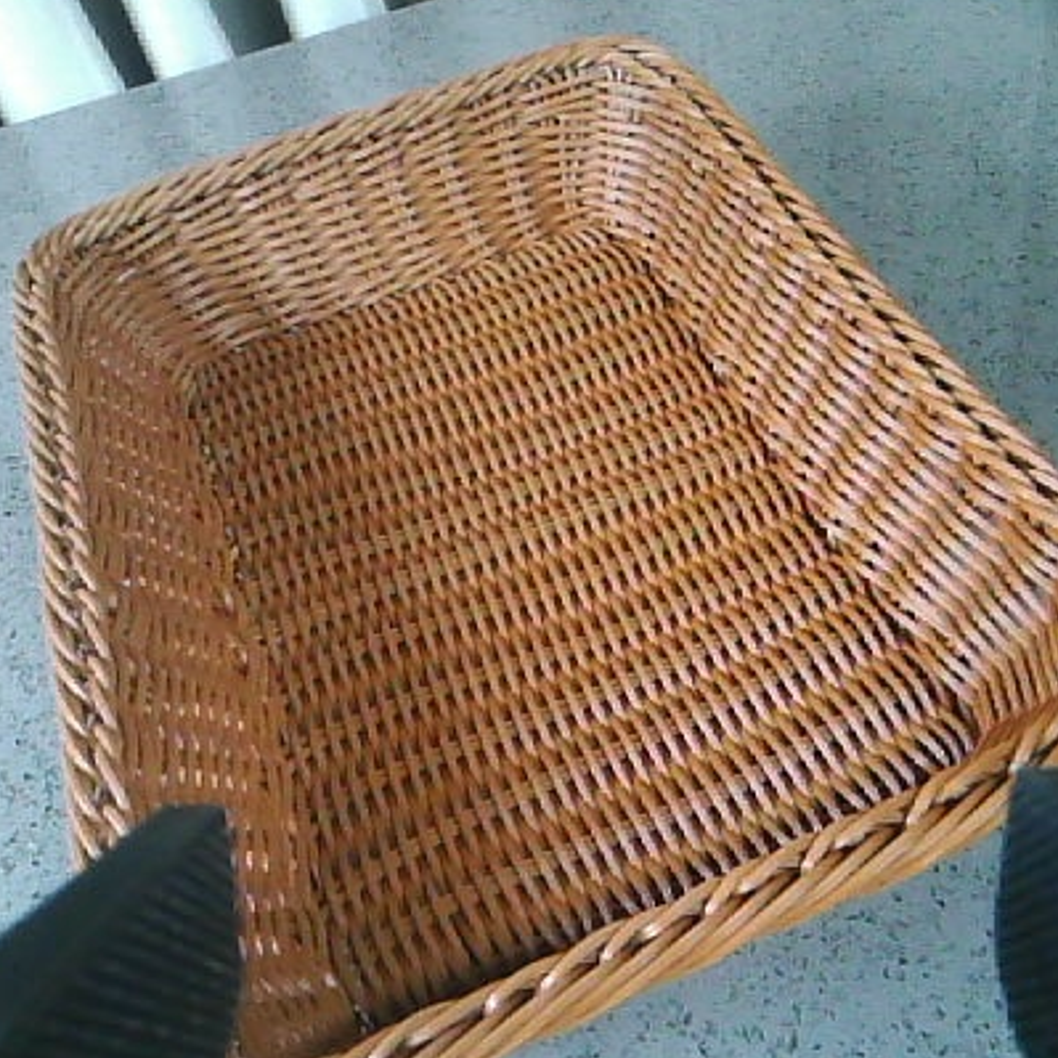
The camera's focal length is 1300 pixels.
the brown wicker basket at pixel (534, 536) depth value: 0.40 m
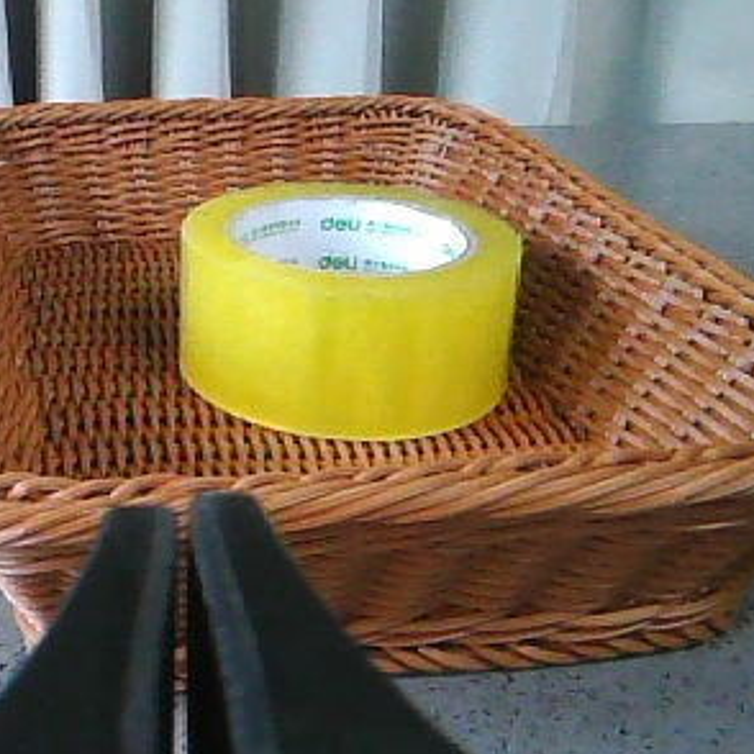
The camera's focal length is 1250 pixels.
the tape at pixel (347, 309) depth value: 0.37 m
